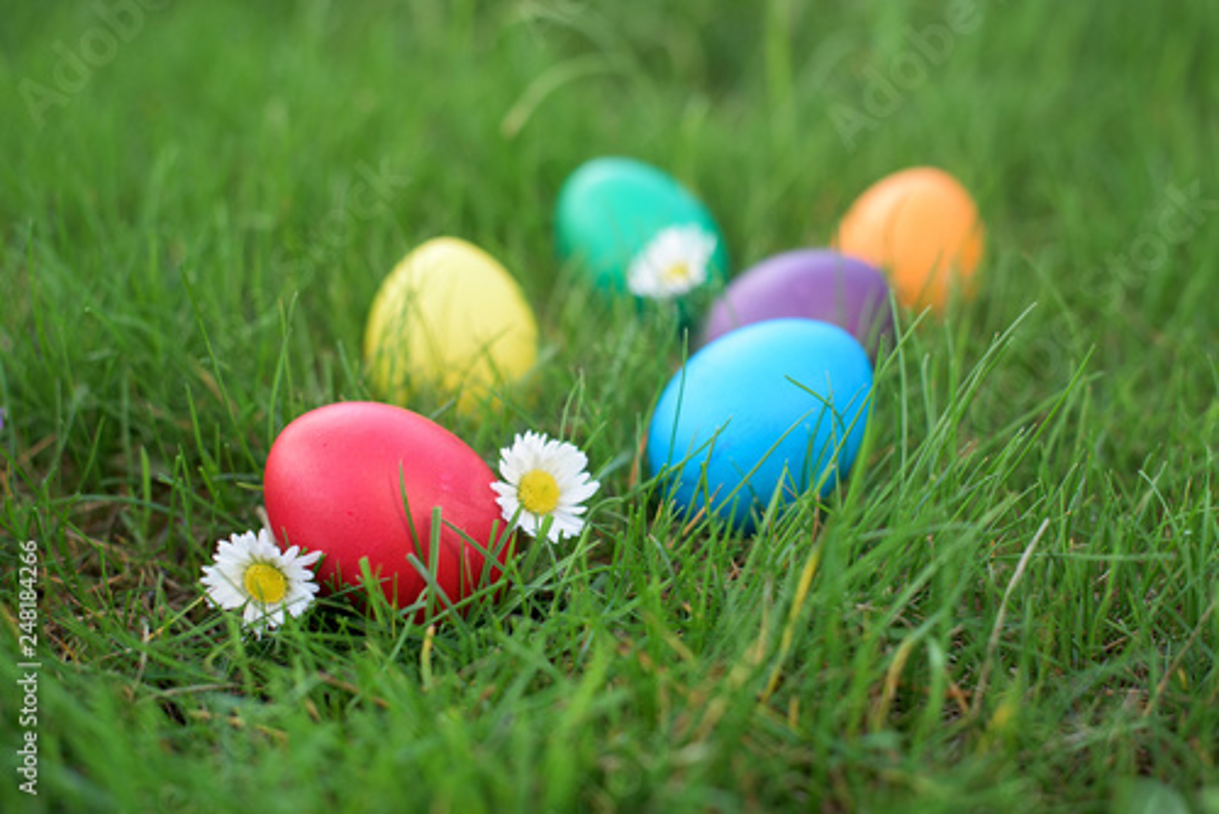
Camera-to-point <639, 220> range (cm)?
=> 46.4 cm
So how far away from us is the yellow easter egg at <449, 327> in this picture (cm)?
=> 40.7 cm
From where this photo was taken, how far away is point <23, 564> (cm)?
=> 34.6 cm
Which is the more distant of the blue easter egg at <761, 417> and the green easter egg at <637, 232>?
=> the green easter egg
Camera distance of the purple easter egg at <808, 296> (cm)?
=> 41.2 cm
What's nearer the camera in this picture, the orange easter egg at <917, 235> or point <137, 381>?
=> point <137, 381>
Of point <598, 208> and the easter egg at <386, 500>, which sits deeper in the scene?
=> point <598, 208>
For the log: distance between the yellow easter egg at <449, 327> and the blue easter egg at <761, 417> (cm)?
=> 9.6 cm
